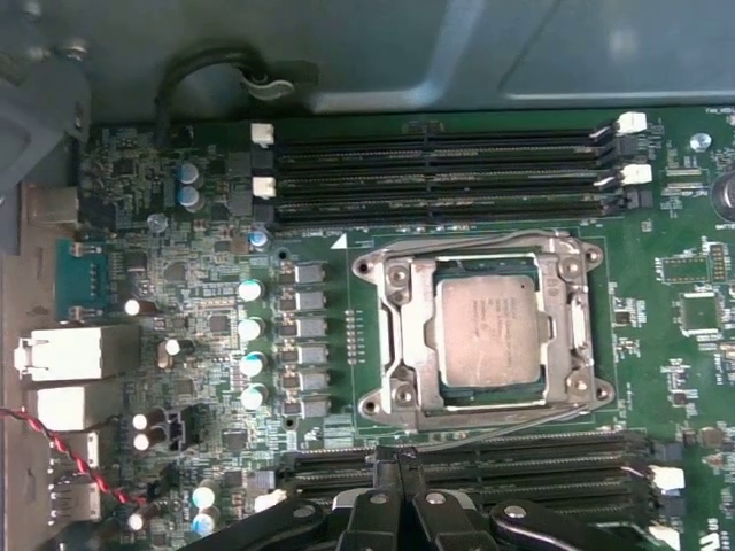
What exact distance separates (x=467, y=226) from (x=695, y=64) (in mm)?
100

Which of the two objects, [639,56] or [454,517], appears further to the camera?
[639,56]

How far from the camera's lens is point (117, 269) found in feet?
0.589

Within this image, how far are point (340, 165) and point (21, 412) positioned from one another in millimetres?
138

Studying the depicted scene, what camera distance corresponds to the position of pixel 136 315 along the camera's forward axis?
0.168 meters

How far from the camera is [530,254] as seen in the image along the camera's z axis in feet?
0.593

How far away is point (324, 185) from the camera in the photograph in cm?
18.3

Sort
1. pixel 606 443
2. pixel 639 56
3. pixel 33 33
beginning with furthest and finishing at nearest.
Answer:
pixel 606 443 > pixel 639 56 > pixel 33 33

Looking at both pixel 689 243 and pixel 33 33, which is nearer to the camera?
pixel 33 33

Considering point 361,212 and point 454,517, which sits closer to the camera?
point 454,517

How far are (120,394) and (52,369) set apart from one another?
0.030 m

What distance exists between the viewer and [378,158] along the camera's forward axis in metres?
0.184

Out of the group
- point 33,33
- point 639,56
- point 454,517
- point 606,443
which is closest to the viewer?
point 454,517

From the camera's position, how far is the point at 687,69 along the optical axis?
167 millimetres

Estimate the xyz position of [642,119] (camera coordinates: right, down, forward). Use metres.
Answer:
(0.105, -0.062, 0.172)

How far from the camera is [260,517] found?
10.1cm

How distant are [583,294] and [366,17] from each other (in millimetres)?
129

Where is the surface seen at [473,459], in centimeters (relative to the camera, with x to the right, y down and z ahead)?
(4.1, 7.0, 17.7)

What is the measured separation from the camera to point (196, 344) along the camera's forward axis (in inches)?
7.04

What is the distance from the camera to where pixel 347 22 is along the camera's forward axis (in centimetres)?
13.6

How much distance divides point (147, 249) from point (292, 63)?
9.1 centimetres

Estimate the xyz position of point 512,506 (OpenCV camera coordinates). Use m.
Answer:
(0.034, 0.053, 0.106)

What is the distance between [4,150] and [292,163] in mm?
91
